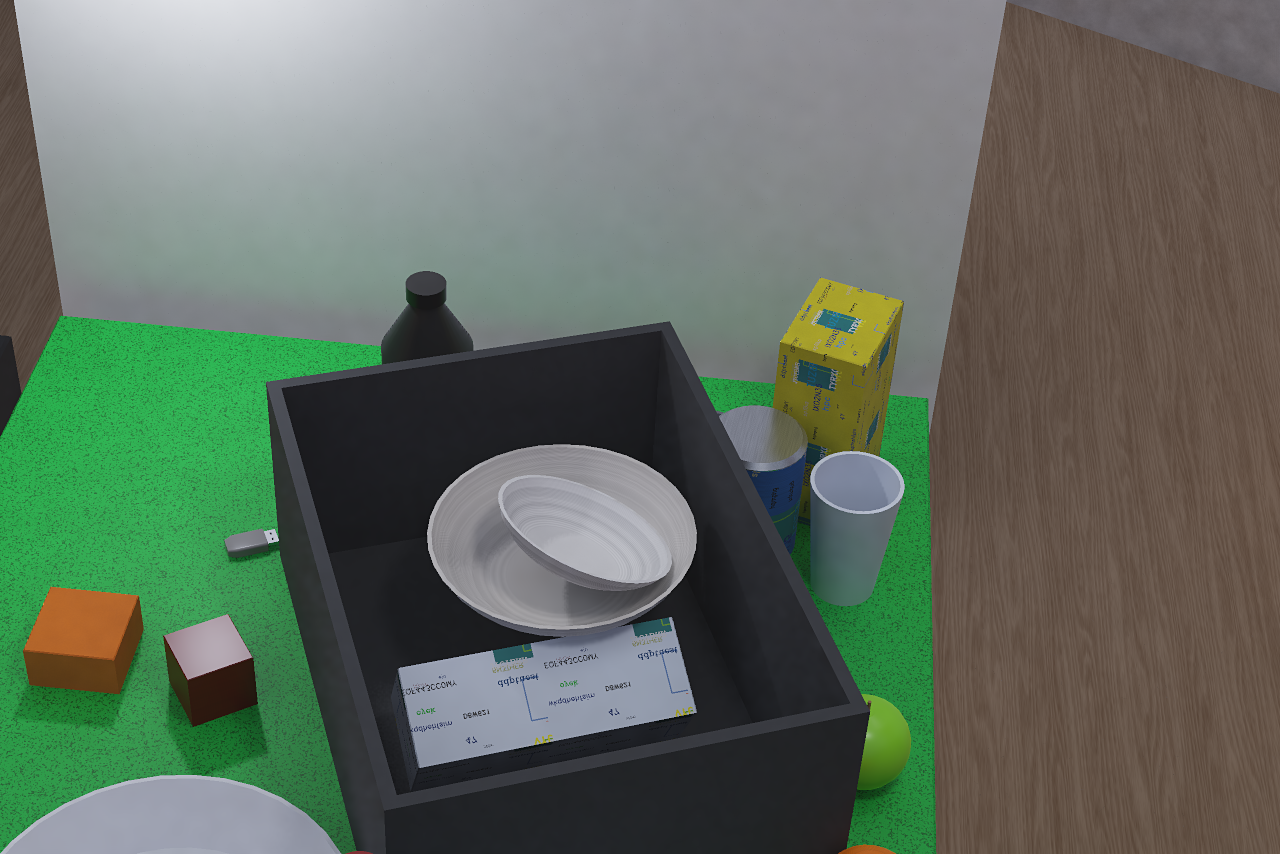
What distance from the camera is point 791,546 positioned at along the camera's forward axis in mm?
1646

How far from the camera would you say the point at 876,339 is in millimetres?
1592

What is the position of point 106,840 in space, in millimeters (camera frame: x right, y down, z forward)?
(-346, 268, 1396)

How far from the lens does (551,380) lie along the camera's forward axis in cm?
158.6

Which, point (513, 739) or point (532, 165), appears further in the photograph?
point (532, 165)

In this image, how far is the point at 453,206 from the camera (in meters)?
1.77

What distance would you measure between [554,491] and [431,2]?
1.314 ft

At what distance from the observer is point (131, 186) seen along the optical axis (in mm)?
1789

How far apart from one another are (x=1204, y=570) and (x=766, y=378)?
1359mm

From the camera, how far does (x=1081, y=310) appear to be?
3.46 meters

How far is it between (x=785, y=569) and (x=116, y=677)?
47.9cm

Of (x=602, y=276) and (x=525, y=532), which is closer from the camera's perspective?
(x=525, y=532)

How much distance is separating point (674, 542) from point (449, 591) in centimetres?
19.3

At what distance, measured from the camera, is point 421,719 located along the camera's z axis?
1411mm

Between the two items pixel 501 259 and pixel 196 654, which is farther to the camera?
pixel 501 259

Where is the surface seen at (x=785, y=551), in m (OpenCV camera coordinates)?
(0.095, 0.082, 1.413)

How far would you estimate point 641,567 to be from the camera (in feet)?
4.96
